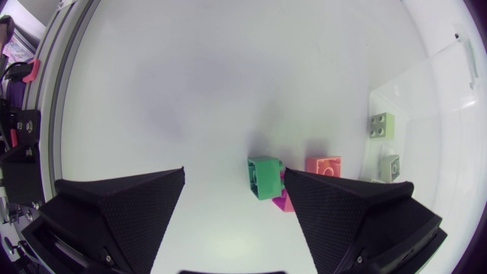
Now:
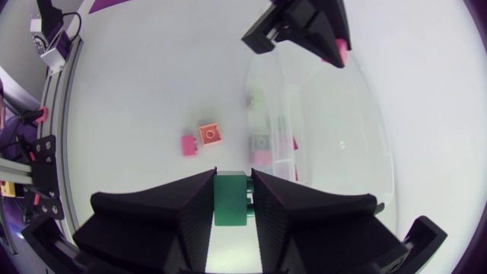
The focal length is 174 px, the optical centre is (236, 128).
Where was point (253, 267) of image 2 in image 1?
out of view
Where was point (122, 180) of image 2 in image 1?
hidden
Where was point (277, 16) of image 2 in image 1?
moved
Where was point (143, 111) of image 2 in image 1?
[211, 96]
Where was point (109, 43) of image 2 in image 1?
out of view
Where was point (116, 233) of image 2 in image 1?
on the gripper
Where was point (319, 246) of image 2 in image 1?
on the gripper
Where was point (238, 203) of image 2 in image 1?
moved
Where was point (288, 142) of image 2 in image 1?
moved
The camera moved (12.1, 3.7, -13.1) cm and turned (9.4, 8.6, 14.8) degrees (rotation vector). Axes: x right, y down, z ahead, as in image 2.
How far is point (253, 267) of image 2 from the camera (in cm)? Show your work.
In image 1: out of view, so can't triangulate
Depth ≈ 24.7 cm
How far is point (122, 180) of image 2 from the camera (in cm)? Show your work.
In image 1: hidden, so can't triangulate
Depth ≈ 24.3 cm
